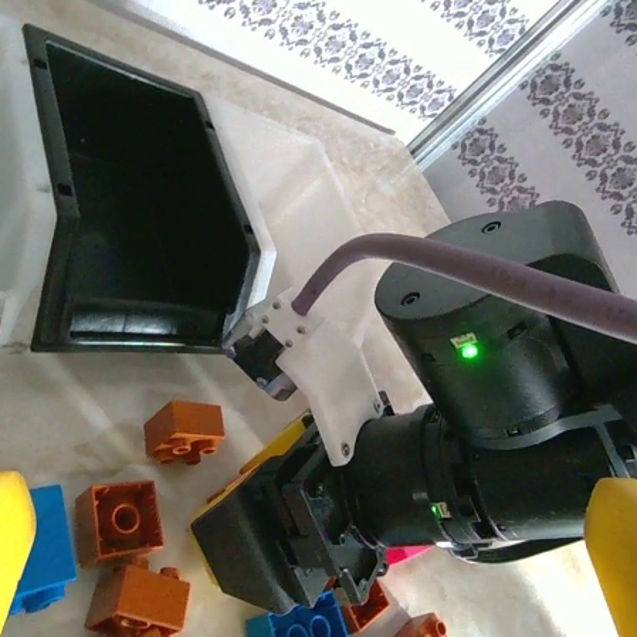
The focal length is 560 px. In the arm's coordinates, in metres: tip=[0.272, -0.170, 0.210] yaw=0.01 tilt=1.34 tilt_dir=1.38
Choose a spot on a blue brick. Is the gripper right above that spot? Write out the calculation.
Blue brick: at (50, 569)
Where the gripper would land: below the image
Error right in the image: about 0.008 m
Error up in the image: about 0.039 m
Image right, in the arm's axes = (cos(yaw), sin(yaw)) = (cos(0.01), sin(0.01)) = (1.000, 0.010)
Image up, in the arm's axes = (-sin(yaw), cos(yaw)) = (-0.010, 1.000)
Move = error right * image right + error up * image up = 0.008 * (1.000, 0.010) + 0.039 * (-0.010, 1.000) = (0.008, 0.039) m
New position = tip + move = (0.272, -0.170) + (0.008, 0.039) = (0.280, -0.131) m
Length of the move = sqrt(0.008^2 + 0.039^2) = 0.040 m
Lined up (within 0.02 m)? 0.040 >= 0.02, so no
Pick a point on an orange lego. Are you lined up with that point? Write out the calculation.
Orange lego: at (186, 431)
Where the gripper would land: below the image
Error right in the image: about 0.052 m
Error up in the image: about 0.118 m
Image right, in the arm's axes = (cos(yaw), sin(yaw)) = (cos(0.01), sin(0.01)) = (1.000, 0.010)
Image up, in the arm's axes = (-sin(yaw), cos(yaw)) = (-0.010, 1.000)
Move = error right * image right + error up * image up = 0.052 * (1.000, 0.010) + 0.118 * (-0.010, 1.000) = (0.051, 0.119) m
New position = tip + move = (0.272, -0.170) + (0.051, 0.119) = (0.323, -0.051) m
Length of the move = sqrt(0.051^2 + 0.119^2) = 0.129 m
Lined up (within 0.02 m)? 0.129 >= 0.02, so no
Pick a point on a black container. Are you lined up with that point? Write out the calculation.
Black container: at (153, 257)
Where the gripper would land: below the image
Error right in the image: about 0.016 m
Error up in the image: about 0.254 m
Image right, in the arm's axes = (cos(yaw), sin(yaw)) = (cos(0.01), sin(0.01)) = (1.000, 0.010)
Image up, in the arm's axes = (-sin(yaw), cos(yaw)) = (-0.010, 1.000)
Move = error right * image right + error up * image up = 0.016 * (1.000, 0.010) + 0.254 * (-0.010, 1.000) = (0.013, 0.254) m
New position = tip + move = (0.272, -0.170) + (0.013, 0.254) = (0.285, 0.084) m
Length of the move = sqrt(0.013^2 + 0.254^2) = 0.254 m
Lined up (within 0.02 m)? 0.254 >= 0.02, so no
